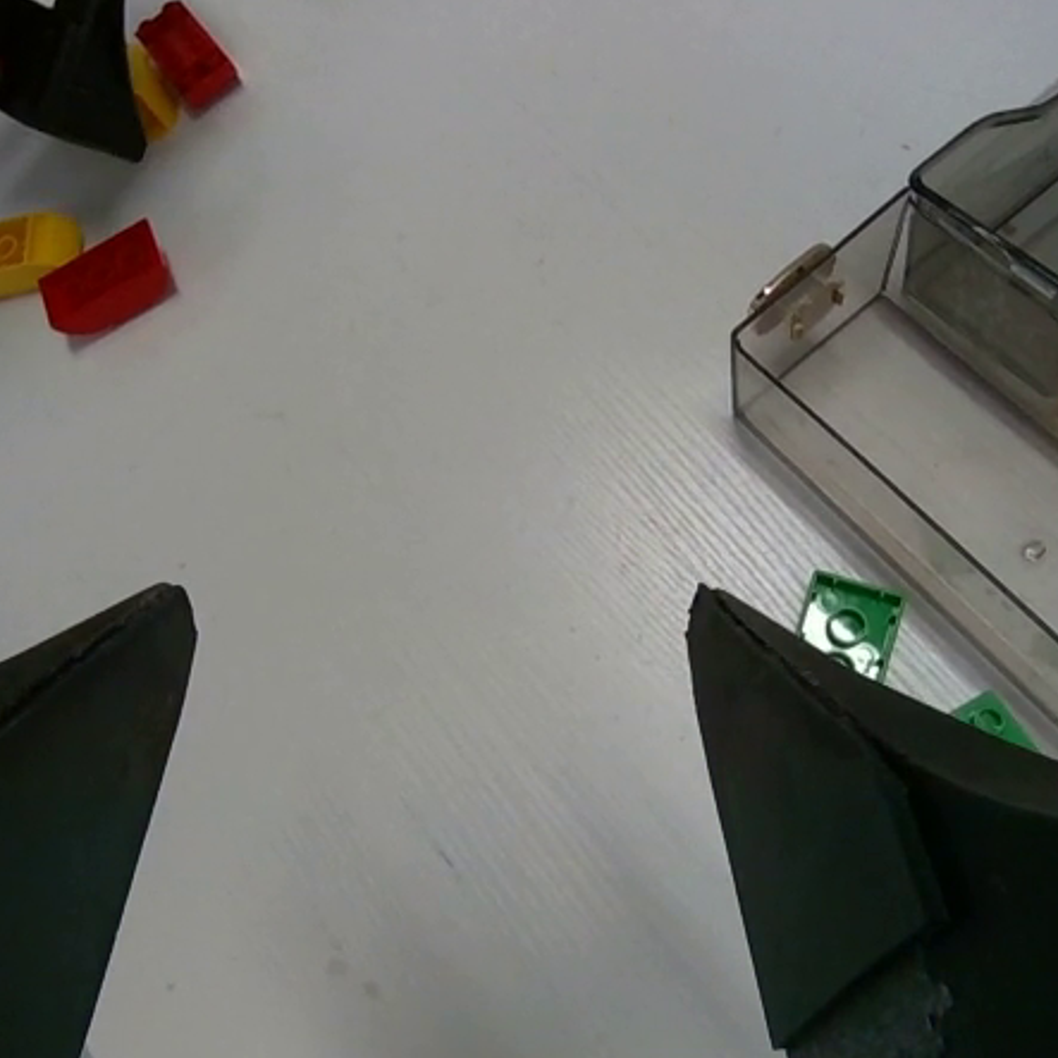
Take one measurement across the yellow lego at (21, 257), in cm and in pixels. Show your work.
Actual size ≈ 4.1 cm
Opposite edges: (12, 218), (30, 292)
Size in pixels = √((30 - 12)² + (292 - 218)²) = 76 px
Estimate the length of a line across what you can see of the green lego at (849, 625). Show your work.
Actual size ≈ 3.2 cm
Opposite edges: (803, 612), (895, 639)
Size in pixels = √((895 - 803)² + (639 - 612)²) = 96 px
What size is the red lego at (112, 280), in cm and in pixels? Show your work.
Actual size ≈ 6.4 cm
Opposite edges: (47, 313), (163, 256)
Size in pixels = √((163 - 47)² + (313 - 256)²) = 129 px
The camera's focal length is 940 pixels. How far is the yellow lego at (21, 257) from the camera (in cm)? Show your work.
Depth = focal length · actual size / size in pixels = 940 · 4.1 / 76 = 50.7 cm
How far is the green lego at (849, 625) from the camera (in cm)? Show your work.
Depth = focal length · actual size / size in pixels = 940 · 3.2 / 96 = 31.3 cm
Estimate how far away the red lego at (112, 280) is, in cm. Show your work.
Depth = focal length · actual size / size in pixels = 940 · 6.4 / 129 = 46.6 cm
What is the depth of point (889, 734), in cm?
8.9
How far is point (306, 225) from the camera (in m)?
0.46
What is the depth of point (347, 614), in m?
0.39
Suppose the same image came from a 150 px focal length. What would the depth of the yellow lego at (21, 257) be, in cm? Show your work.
Depth = focal length · actual size / size in pixels = 150 · 4.1 / 76 = 8.1 cm
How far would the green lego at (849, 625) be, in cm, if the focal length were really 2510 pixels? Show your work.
Depth = focal length · actual size / size in pixels = 2510 · 3.2 / 96 = 83.7 cm
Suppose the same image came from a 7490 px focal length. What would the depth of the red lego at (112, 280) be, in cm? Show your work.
Depth = focal length · actual size / size in pixels = 7490 · 6.4 / 129 = 371.6 cm
